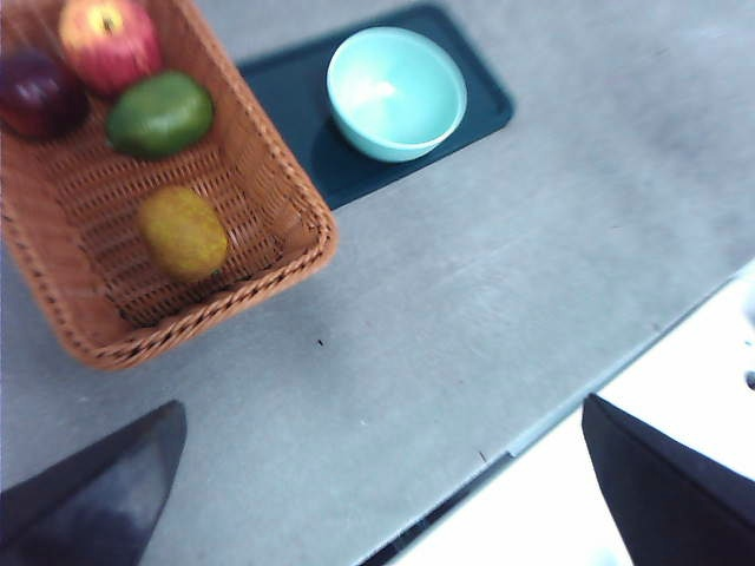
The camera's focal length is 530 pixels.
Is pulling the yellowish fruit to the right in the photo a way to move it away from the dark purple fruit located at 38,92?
yes
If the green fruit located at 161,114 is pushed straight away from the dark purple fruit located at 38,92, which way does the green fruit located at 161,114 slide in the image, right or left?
right
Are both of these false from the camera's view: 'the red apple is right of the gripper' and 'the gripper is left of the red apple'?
yes
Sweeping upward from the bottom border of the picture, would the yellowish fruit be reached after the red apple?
no
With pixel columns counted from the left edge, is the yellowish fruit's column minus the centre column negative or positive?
negative
